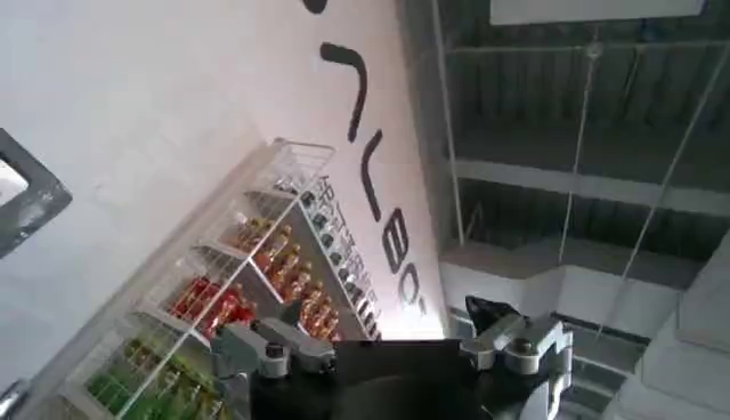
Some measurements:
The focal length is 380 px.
In this image, the depth of the surface at 343,62 is roughly one hundred thirty-seven centimetres.
The surface at 191,183 has a depth from the camera of ninety-three centimetres.
Out of the surface at 582,284 and the surface at 208,146, the one further from the camera is the surface at 582,284.
Along the optical axis, the surface at 323,292 is offset behind the surface at 32,49 by fifty-three centimetres.
The surface at 635,221 sits two hundred seven centimetres from the camera.
